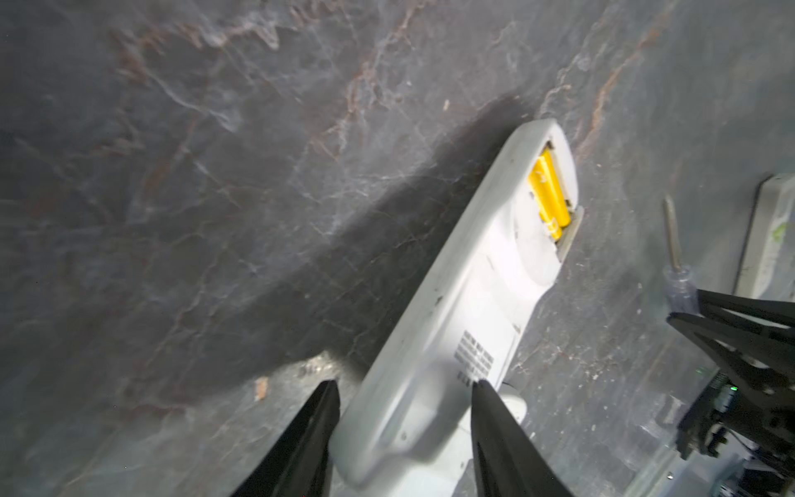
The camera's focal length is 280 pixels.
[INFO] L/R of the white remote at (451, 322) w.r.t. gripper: Right
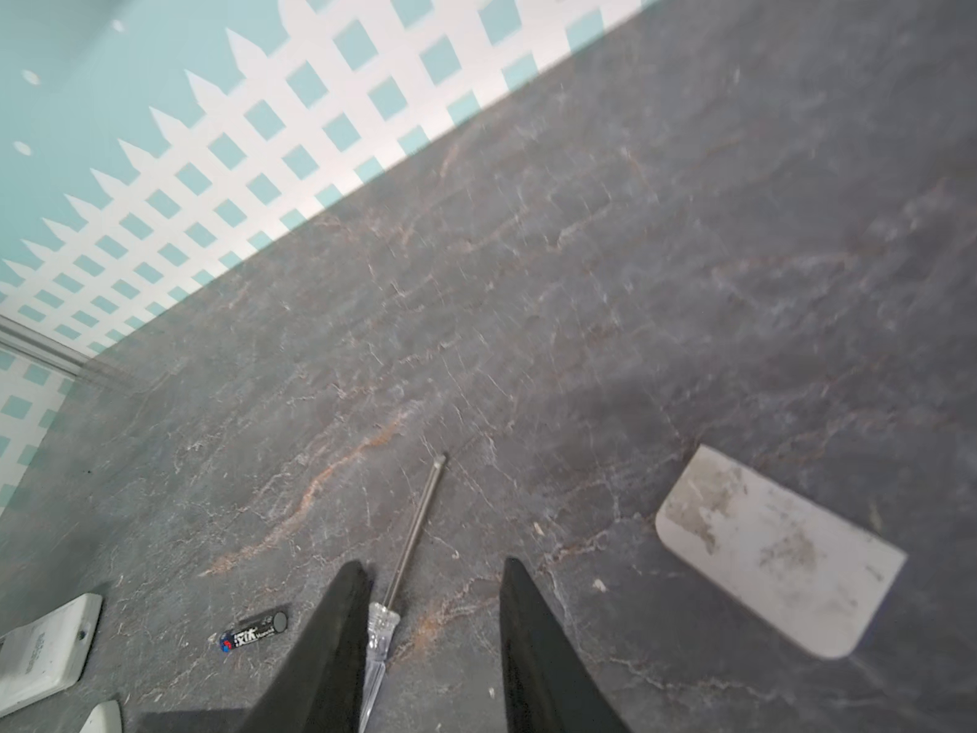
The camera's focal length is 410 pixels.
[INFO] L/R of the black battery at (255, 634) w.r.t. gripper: Left
